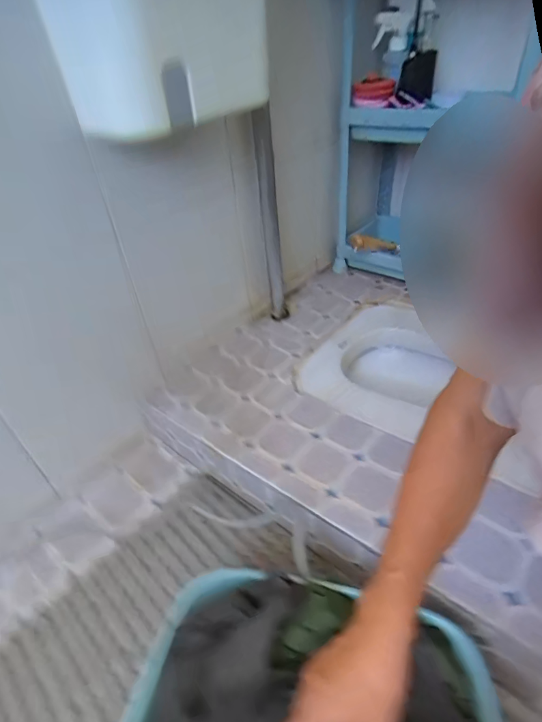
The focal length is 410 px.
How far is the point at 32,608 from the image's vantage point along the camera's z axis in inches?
22.57

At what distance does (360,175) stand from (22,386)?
0.924 meters

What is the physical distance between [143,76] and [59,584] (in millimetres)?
667

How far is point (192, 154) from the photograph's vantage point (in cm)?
61.6

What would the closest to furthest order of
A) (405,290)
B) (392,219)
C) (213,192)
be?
(213,192)
(405,290)
(392,219)

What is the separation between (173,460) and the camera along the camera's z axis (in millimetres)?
749

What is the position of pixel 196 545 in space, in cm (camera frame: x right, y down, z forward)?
(-11.2, 27.7, 61.8)

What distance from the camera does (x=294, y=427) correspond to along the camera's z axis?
67.0 centimetres

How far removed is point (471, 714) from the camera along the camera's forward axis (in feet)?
1.184

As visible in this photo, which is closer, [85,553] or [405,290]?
[85,553]

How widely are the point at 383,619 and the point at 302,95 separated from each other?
826 millimetres

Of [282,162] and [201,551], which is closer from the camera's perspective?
[201,551]

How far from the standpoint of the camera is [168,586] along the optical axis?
0.571 m

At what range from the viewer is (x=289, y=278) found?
1.019 meters

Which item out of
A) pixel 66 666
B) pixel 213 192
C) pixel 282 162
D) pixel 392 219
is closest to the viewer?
pixel 66 666

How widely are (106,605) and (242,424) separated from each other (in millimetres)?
309

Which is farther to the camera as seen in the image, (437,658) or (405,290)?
(405,290)

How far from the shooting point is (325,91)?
854 mm

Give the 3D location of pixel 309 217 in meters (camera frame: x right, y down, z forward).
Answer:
(0.105, -0.389, 1.117)

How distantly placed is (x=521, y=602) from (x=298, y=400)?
0.402m

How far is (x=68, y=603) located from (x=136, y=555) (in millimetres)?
101

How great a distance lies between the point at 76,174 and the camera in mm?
532

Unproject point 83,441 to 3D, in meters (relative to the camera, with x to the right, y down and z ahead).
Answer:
(-0.341, 0.146, 0.750)
